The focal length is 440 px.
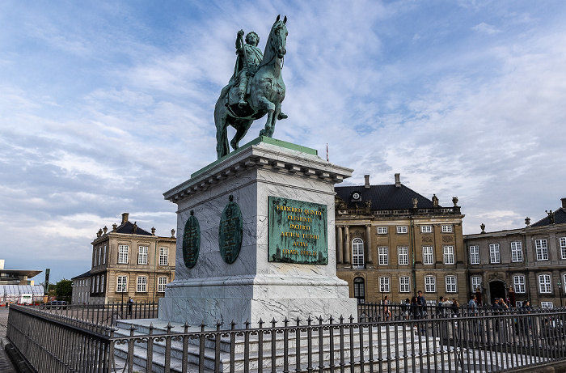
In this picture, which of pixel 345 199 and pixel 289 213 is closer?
pixel 289 213

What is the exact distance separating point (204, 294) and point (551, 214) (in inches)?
1955

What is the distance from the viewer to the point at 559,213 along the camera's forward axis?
48562 mm

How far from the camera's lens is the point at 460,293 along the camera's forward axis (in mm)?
53969

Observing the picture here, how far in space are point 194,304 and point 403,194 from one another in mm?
54306

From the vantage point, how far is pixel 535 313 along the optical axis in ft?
27.1

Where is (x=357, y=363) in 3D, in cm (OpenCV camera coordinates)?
(95, 224, 559)

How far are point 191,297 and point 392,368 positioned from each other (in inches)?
169

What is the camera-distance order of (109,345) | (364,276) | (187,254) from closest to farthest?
(109,345), (187,254), (364,276)

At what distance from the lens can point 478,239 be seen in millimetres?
54688

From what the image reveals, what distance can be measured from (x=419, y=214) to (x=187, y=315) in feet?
164

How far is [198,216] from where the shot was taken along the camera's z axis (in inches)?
394

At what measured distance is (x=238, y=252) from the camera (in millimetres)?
8164

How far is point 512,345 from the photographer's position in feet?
25.1

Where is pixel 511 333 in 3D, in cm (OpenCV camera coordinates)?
(393, 253, 760)

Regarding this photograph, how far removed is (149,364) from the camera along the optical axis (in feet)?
13.4

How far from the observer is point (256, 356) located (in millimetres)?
6082

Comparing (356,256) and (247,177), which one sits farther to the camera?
(356,256)

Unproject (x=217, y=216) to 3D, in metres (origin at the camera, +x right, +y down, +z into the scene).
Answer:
(-1.37, 0.62, 9.16)

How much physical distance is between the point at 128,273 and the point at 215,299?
51869 millimetres

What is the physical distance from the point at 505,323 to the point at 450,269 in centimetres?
5013

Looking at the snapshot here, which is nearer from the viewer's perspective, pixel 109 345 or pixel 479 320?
pixel 109 345

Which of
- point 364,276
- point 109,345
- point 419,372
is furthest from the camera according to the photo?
point 364,276
